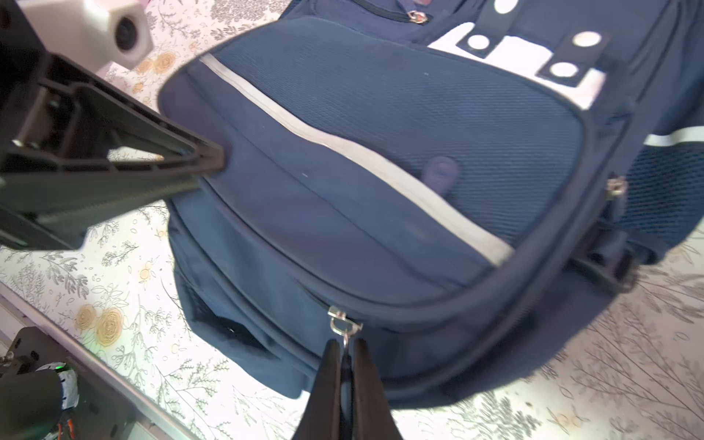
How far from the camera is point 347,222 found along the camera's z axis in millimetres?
107

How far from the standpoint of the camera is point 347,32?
170 mm

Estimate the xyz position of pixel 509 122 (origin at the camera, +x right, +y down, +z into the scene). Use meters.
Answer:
(0.076, -0.040, 0.116)

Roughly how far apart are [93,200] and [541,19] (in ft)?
0.88

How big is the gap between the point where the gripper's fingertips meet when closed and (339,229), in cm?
4.6

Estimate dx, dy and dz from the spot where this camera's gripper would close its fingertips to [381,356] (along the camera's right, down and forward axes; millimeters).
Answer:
(14, 1, 0)

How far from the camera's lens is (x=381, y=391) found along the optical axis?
0.223 ft

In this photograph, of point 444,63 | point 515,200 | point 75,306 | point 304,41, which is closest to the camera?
point 515,200

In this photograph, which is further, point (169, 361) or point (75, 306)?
point (75, 306)

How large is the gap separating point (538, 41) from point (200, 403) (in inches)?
15.30

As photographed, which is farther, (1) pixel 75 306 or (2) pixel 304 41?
(1) pixel 75 306

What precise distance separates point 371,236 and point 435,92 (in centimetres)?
8.8

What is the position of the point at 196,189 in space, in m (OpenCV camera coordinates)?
(-0.080, -0.012, 0.131)

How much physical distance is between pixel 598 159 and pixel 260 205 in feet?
0.51

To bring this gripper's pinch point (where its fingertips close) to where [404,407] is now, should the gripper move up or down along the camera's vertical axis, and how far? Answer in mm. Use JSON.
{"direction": "down", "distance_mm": 29}

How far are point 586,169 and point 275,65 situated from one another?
0.572 ft

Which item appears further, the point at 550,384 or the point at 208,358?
the point at 208,358

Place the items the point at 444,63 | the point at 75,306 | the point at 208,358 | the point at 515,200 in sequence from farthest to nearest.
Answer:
the point at 75,306
the point at 208,358
the point at 444,63
the point at 515,200

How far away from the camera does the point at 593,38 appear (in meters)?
0.14

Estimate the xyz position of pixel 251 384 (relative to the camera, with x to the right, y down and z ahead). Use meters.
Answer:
(-0.092, 0.152, 0.234)

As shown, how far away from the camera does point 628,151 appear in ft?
0.40

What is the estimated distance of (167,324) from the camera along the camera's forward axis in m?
0.27

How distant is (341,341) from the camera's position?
0.300 ft

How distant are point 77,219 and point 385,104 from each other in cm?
16.2

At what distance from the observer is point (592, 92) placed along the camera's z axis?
13.2 cm

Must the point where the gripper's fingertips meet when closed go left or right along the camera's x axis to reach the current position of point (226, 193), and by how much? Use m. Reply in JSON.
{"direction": "left", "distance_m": 0.060}

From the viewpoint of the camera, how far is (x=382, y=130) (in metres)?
0.13
